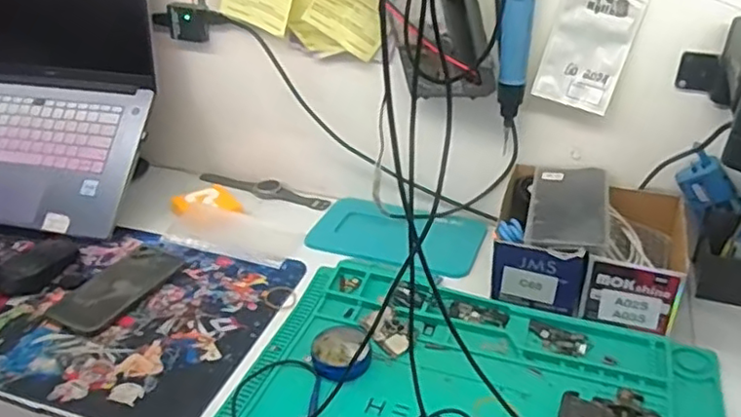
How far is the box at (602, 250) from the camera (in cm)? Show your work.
Edges: (496, 229), (689, 266)
Real size ≈ 23.2 cm
Size in the image = √((689 - 496)² + (266 - 229)²) = 197 px
Focal length ≈ 630 px
Depth = focal length × real size / size in the image = 630 × 23.2 / 197 = 74.2 cm
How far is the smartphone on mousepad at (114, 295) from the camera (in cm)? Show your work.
Edges: (63, 326), (170, 253)
Real size ≈ 15.7 cm
Size in the image = √((170 - 63)² + (326 - 253)²) = 130 px
Depth = focal length × real size / size in the image = 630 × 15.7 / 130 = 76.1 cm
